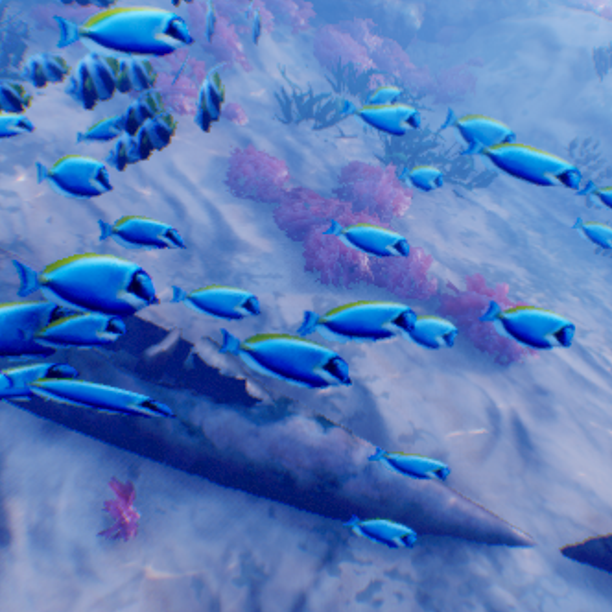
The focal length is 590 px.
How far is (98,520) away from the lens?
5.91 meters

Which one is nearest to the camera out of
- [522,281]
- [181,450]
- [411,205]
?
[181,450]

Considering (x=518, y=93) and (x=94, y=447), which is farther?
(x=518, y=93)

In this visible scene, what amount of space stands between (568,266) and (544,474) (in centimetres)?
596

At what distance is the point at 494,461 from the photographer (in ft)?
21.4

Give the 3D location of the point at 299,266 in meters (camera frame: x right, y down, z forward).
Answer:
(-0.05, -0.64, 8.90)

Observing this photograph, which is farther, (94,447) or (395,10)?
(395,10)

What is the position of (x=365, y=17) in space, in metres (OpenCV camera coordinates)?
(1.50, -7.17, 13.75)

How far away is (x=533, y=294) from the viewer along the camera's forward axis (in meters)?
9.79

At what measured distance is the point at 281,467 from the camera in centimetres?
604

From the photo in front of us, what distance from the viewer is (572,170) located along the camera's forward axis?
3533mm

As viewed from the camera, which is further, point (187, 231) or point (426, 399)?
point (187, 231)

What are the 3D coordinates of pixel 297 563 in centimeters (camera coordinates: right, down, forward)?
(-3, 230, 578)

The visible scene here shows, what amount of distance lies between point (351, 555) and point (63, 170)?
4185 mm

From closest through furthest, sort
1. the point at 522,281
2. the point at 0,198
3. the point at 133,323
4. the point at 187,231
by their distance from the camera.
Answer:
the point at 133,323 → the point at 0,198 → the point at 187,231 → the point at 522,281

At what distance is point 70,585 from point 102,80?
14.4 feet

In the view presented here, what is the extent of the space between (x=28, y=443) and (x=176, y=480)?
1477 millimetres

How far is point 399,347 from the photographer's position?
7.99 metres

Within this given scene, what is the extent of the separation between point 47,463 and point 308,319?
179 inches

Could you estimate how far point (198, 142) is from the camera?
33.5 feet

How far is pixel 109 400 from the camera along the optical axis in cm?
303

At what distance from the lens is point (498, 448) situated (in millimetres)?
6660

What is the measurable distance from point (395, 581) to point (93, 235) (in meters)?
5.74
